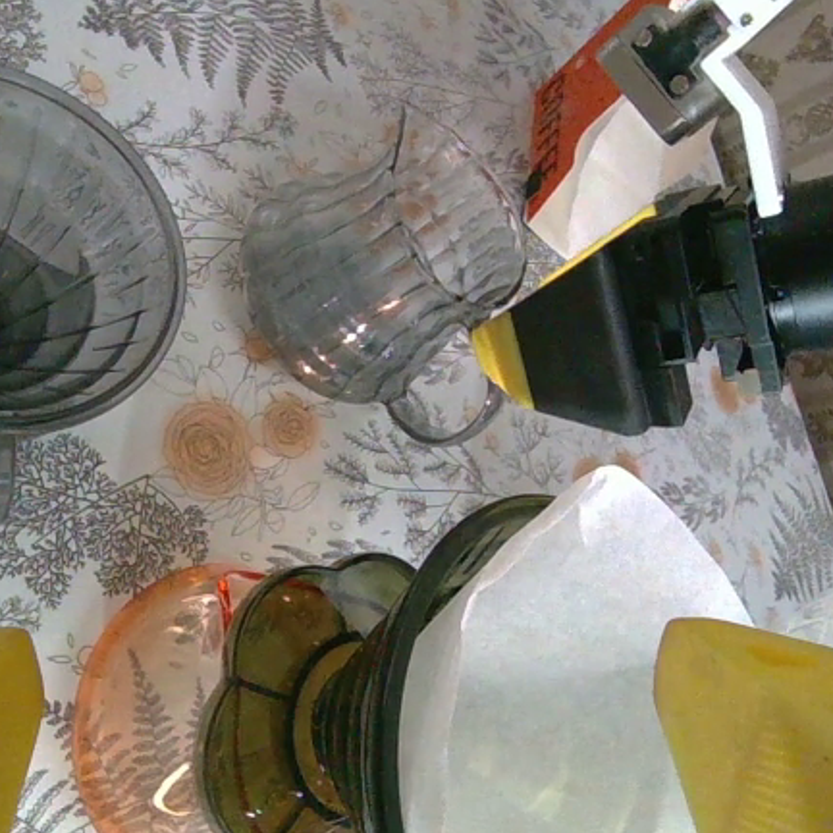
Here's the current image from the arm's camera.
How much space is there between your fingertips and the pink saucer located at <137, 687>, in mm? Roughly is fine. Number only. 198
Is the dark dripper located at <288, 722> within a radius of 260 mm around the gripper fingertips? (yes/no) yes
quick check: the coffee filter located at <577, 631> left or right of the tool tip right
Quick one: depth of the coffee filter located at <577, 631>, in mm? Roughly is fine. Number only. 180
